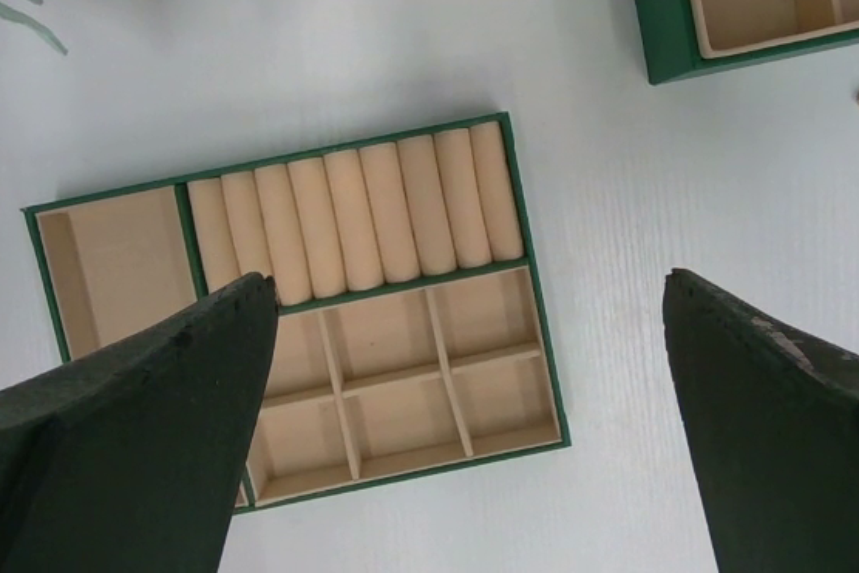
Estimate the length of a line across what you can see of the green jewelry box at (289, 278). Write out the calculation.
True size ≈ 15.3 cm
Edge pixels: (266, 160), (333, 493)
Size in the image = √((333 - 266)² + (493 - 160)²) = 340 px
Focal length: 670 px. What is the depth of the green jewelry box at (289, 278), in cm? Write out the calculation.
Distance from the camera = focal length · true size / size in the image = 670 · 15.3 / 340 = 30.1 cm
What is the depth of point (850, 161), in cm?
32.2
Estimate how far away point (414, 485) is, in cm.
32.5
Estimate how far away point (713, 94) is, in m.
0.318
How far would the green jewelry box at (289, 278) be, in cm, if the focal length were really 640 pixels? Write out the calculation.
Distance from the camera = focal length · true size / size in the image = 640 · 15.3 / 340 = 28.8 cm
